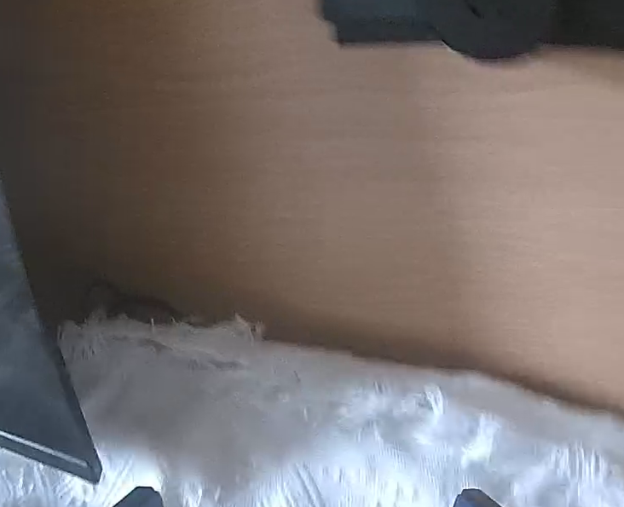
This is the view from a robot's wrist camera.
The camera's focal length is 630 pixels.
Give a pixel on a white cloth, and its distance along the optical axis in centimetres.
<384, 456>, 35.5 cm
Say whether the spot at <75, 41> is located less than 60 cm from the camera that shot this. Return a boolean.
True
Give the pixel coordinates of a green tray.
Green tray not visible.
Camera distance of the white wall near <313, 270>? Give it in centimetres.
No white wall in this image.
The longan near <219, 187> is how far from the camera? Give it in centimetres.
Not in the image.
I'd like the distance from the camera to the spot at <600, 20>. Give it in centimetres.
Roughly 25.1 cm.
